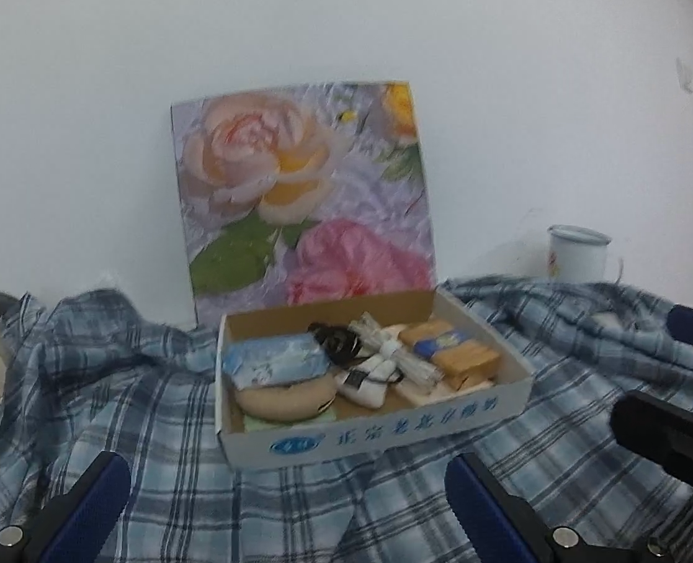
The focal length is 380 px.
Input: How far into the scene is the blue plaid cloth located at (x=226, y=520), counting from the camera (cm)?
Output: Roughly 19.4 cm from the viewpoint.
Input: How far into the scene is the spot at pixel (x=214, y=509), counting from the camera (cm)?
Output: Roughly 20.3 cm from the viewpoint.
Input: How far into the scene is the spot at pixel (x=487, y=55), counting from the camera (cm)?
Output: Roughly 50.1 cm from the viewpoint.
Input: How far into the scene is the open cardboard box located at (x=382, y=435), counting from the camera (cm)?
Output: Roughly 24.4 cm from the viewpoint.
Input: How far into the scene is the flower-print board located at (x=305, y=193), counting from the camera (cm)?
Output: Roughly 44.5 cm from the viewpoint.
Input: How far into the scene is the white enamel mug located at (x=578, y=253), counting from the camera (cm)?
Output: Roughly 48.5 cm from the viewpoint.
